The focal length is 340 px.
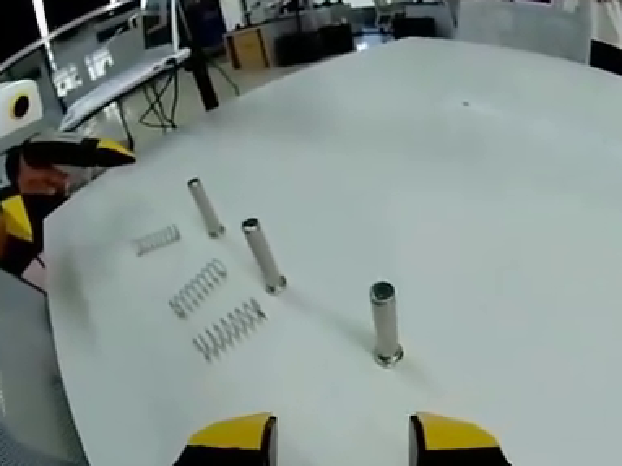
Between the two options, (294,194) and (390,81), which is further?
(390,81)

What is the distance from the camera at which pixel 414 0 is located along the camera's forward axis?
4.335m

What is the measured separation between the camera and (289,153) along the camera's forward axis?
1.374 feet

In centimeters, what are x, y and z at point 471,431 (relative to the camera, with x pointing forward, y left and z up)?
(7.7, -4.5, -5.5)

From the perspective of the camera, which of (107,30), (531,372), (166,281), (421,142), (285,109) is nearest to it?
(531,372)

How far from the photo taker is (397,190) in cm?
30.8

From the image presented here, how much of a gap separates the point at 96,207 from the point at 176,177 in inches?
6.01

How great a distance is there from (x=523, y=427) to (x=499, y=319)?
2.80 inches

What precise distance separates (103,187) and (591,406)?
681 mm

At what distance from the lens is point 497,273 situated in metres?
0.209

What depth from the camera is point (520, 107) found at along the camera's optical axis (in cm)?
42.6

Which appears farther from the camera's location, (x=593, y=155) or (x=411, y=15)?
(x=411, y=15)

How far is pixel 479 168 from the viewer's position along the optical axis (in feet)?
1.028

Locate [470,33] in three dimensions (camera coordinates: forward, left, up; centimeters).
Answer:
(89.7, -49.6, 66.5)

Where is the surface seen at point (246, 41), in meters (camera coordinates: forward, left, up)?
(4.558, 0.996, 2.896)

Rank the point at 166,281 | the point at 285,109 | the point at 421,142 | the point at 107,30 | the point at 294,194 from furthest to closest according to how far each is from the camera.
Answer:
the point at 107,30 → the point at 285,109 → the point at 421,142 → the point at 294,194 → the point at 166,281

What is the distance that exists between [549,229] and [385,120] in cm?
27.7

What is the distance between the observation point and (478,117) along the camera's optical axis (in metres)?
0.412

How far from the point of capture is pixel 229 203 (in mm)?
355

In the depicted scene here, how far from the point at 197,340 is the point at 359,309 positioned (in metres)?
0.114

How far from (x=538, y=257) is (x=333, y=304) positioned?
153 millimetres

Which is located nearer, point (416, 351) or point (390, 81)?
point (416, 351)

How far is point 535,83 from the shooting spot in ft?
1.711
